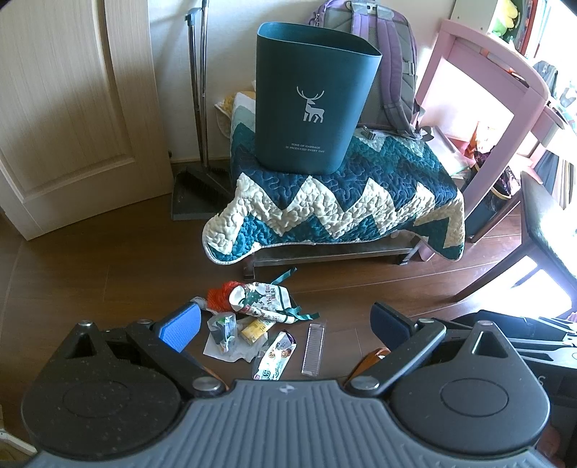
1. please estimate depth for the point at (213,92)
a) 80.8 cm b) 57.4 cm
a
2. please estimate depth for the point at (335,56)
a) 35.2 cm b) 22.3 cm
a
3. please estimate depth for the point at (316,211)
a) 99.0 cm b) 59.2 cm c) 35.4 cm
b
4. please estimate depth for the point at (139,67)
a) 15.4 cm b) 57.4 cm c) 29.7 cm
b
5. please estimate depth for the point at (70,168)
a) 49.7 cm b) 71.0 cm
b
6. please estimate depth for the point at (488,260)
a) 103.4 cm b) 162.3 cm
a
